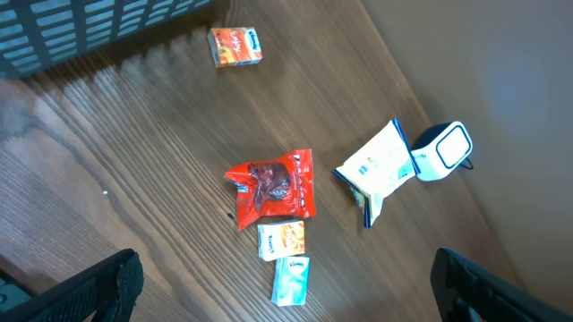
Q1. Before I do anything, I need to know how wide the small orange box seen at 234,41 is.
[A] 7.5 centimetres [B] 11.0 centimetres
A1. A

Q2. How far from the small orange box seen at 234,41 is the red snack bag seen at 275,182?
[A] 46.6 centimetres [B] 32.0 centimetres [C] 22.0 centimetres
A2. C

